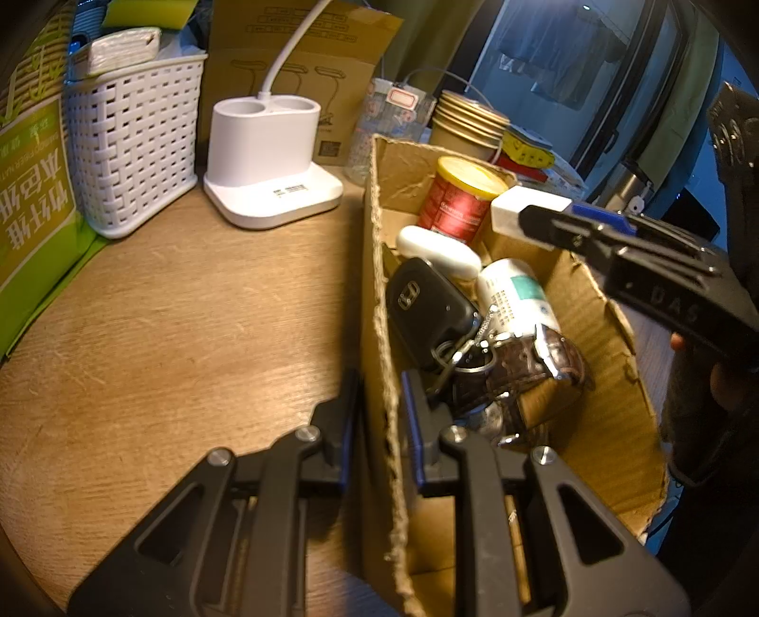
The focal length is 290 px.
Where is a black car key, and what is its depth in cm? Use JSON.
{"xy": [427, 309], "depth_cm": 13.2}
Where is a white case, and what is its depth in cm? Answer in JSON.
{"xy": [438, 251], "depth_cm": 16.6}
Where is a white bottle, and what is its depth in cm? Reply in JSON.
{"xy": [516, 294], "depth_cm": 14.7}
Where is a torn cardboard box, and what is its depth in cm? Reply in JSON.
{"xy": [603, 394], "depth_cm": 11.2}
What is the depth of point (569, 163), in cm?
92.5
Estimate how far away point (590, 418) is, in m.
0.115
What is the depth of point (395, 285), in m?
0.152
